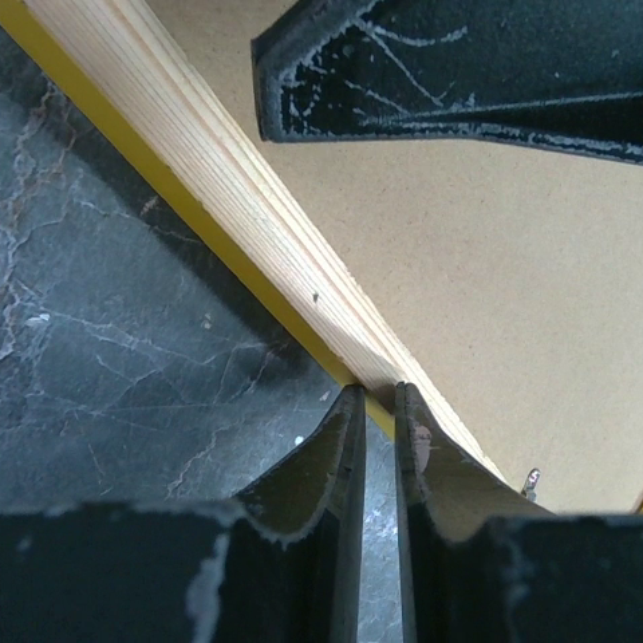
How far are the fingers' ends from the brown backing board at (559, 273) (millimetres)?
About 92mm.
